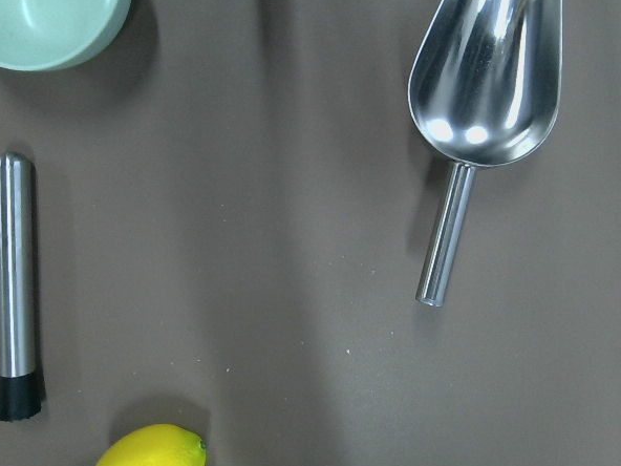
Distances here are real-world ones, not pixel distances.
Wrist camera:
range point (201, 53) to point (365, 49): 12.5 cm
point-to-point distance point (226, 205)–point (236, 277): 5.8 cm
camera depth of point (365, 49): 36.3 cm
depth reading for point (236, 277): 38.8 cm
